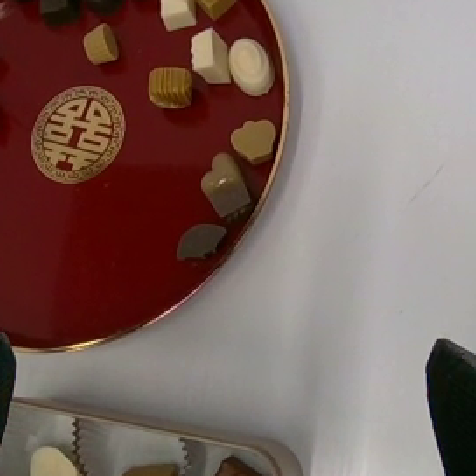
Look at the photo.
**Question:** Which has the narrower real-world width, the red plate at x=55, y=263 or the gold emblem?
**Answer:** gold emblem

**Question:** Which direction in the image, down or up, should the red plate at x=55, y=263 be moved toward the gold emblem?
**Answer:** up

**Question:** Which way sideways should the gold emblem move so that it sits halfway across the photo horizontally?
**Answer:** right

